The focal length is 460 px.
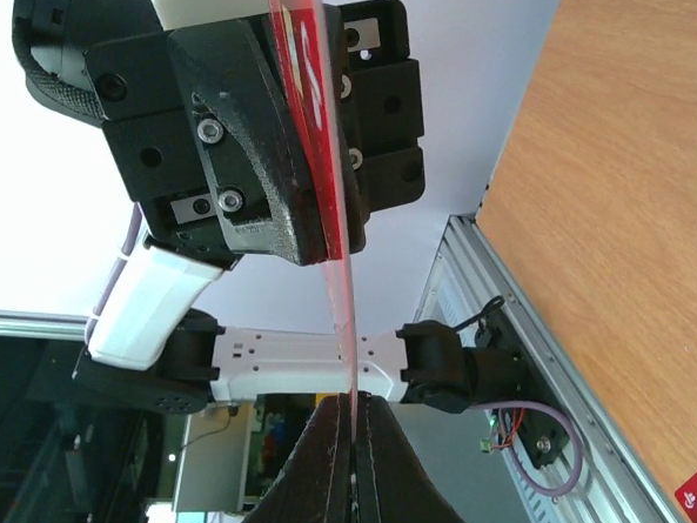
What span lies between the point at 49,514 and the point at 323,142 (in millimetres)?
5317

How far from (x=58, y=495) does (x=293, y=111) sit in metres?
5.294

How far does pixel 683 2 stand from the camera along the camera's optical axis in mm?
366

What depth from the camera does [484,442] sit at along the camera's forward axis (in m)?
0.520

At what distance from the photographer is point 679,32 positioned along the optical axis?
36.6 centimetres

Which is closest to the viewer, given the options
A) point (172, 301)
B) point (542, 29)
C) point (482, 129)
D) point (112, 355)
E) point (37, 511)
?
point (172, 301)

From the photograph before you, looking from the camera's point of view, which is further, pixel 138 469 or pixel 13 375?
pixel 138 469

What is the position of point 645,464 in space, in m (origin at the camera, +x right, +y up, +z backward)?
(0.234, -0.160, -0.362)

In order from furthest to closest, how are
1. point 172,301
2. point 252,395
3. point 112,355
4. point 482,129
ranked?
point 482,129
point 252,395
point 112,355
point 172,301

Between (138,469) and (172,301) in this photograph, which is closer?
(172,301)

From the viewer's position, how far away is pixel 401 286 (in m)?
0.852

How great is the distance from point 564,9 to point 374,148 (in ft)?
1.620

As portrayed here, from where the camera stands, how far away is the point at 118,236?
0.709 metres

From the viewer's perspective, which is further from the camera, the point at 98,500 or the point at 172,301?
the point at 98,500

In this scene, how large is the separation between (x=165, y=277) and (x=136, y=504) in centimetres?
445.3

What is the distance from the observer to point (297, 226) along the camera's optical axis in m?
0.079

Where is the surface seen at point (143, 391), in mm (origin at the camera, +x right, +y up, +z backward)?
(-185, -118, -418)

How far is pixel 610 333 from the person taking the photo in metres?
0.410

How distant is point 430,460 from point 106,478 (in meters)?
4.502

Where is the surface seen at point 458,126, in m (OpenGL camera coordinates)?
(0.165, 0.202, -0.684)

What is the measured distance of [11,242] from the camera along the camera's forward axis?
69.5 centimetres

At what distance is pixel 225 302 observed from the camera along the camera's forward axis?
2.683ft

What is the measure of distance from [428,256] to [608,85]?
429 millimetres
